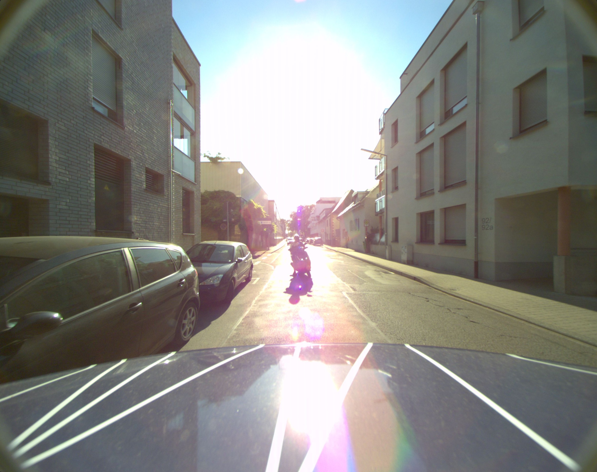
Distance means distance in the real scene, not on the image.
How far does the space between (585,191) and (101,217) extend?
1224 cm

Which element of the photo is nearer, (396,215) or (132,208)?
(132,208)

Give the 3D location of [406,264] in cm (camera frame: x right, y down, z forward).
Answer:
(573, 142, 1124)

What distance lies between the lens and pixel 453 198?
8433mm

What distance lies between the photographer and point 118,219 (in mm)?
6295

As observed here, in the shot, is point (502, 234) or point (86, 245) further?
point (502, 234)

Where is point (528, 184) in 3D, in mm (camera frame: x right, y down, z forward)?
(6324, -1470, 5786)

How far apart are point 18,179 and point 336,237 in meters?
35.9

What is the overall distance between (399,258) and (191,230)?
1188 cm

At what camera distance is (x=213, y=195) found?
66.6ft

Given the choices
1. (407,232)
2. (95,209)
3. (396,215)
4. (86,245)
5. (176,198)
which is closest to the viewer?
(86,245)

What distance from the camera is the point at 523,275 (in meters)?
6.74

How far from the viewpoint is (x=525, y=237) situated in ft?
22.2

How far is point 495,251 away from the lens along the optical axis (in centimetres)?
674

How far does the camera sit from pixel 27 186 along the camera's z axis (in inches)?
165

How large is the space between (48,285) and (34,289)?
95 mm

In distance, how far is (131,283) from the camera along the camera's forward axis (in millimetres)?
2272

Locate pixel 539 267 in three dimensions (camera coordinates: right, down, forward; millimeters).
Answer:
(7770, 930, 6787)

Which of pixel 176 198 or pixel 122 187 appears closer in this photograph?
pixel 122 187

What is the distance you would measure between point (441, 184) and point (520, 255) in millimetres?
3909

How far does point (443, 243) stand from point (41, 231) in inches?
495

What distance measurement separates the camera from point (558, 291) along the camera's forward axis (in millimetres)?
5229

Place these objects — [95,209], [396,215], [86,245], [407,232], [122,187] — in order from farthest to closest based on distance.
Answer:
[396,215], [407,232], [122,187], [95,209], [86,245]
